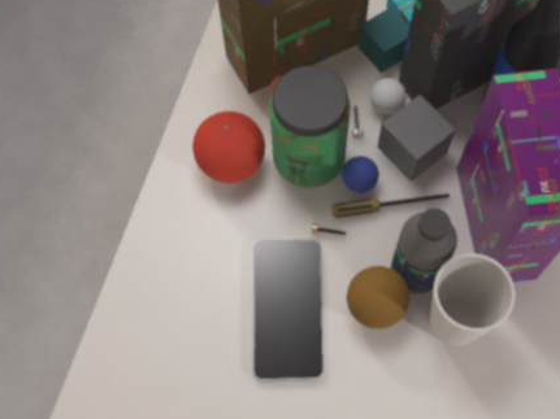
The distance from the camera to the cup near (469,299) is 886 mm.
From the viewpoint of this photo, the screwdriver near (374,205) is 928 mm away.
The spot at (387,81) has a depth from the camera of 963 mm.
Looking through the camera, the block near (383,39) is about 977 mm away.
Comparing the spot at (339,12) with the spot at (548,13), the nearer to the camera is the spot at (548,13).
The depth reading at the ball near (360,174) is 916 mm.
